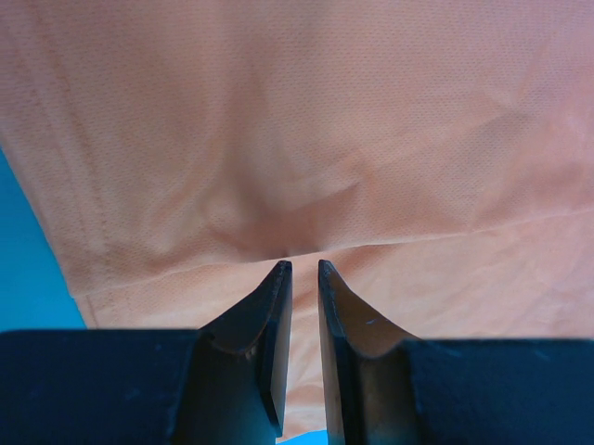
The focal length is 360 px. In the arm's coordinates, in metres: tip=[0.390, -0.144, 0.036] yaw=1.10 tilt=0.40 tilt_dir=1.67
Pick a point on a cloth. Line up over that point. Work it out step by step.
Cloth: pixel (197, 143)
Spot straight below the gripper: (294, 250)
Offset right in the image ≈ -0.031 m
Offset up in the image ≈ 0.056 m
Image right, in the arm's axes = (cos(yaw), sin(yaw)) = (cos(1.10), sin(1.10)) = (0.454, 0.891)
Image up, in the arm's axes = (-sin(yaw), cos(yaw)) = (-0.891, 0.454)
Move = offset right * image right + offset up * image up = -0.031 * (0.454, 0.891) + 0.056 * (-0.891, 0.454) = (-0.064, -0.002) m
New position = tip + move = (0.390, -0.144) + (-0.064, -0.002) = (0.326, -0.146) m
Length of the move = sqrt((-0.064)^2 + (-0.002)^2) = 0.064 m
Lined up before the move (within 0.02 m)? 0.064 >= 0.02, so no
